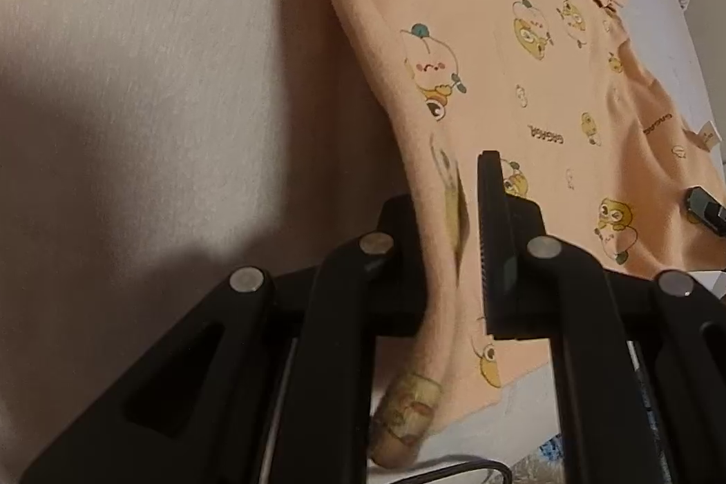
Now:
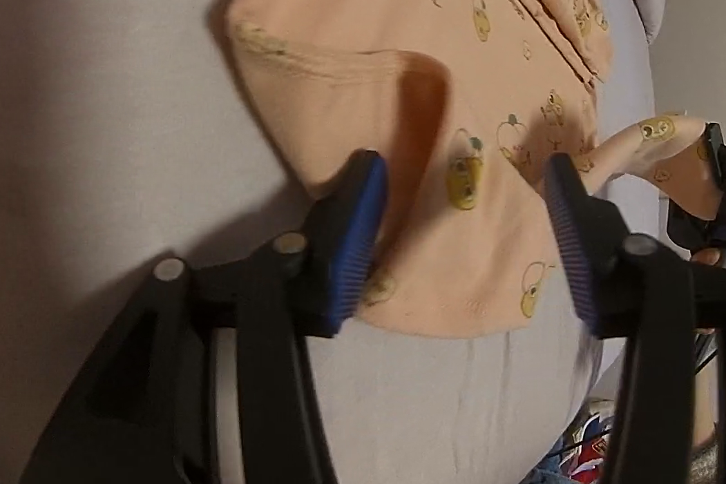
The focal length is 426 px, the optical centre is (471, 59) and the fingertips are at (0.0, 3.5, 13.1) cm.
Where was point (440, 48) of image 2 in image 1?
out of view
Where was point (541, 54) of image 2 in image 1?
out of view
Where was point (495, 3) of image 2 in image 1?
out of view
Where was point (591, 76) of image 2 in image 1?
[609, 1]
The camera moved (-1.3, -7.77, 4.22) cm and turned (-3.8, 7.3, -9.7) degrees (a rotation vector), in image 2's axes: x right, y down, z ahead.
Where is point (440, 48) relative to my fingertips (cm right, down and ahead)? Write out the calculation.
Same point in image 1: out of view, so can't triangulate
Depth: about 17.1 cm
Right of the camera = (x - centre x) * depth / focal length = (440 - 471) * 17.1 / 426 = -1.2 cm
Down from the camera = (y - centre y) * depth / focal length = (48 - 59) * 17.1 / 426 = -0.4 cm
Offset = (right, down, depth) - fingertips = (-1.2, -0.4, 17.1) - (0.0, 3.5, 13.1) = (-1.2, -3.9, 4.0) cm
Between the fingers? no
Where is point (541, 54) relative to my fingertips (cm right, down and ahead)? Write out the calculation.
Same point in image 1: out of view, so can't triangulate
Depth: about 27.6 cm
Right of the camera = (x - centre x) * depth / focal length = (541 - 471) * 27.6 / 426 = 4.5 cm
Down from the camera = (y - centre y) * depth / focal length = (54 - 59) * 27.6 / 426 = -0.3 cm
Offset = (right, down, depth) - fingertips = (4.5, -0.3, 27.6) - (0.0, 3.5, 13.1) = (4.5, -3.8, 14.5) cm
Between the fingers? no
